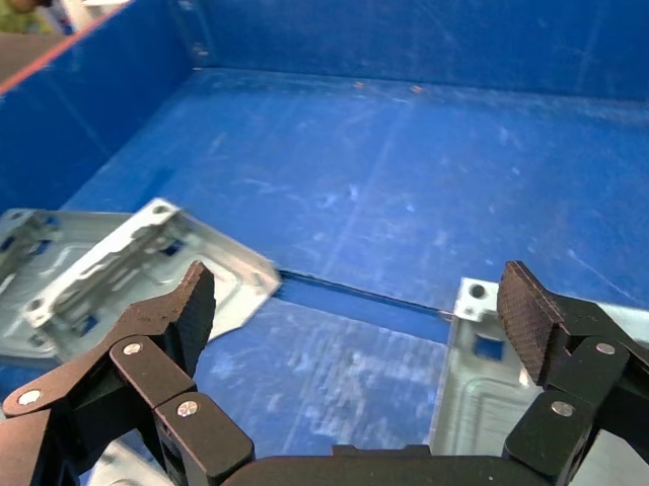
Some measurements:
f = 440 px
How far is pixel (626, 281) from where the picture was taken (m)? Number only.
0.236
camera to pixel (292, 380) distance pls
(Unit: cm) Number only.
22.6
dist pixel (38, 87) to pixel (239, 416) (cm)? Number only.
29.3
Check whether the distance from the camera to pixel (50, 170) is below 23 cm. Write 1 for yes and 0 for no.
0
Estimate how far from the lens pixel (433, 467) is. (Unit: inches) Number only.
2.6
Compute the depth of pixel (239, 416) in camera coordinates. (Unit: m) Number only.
0.218
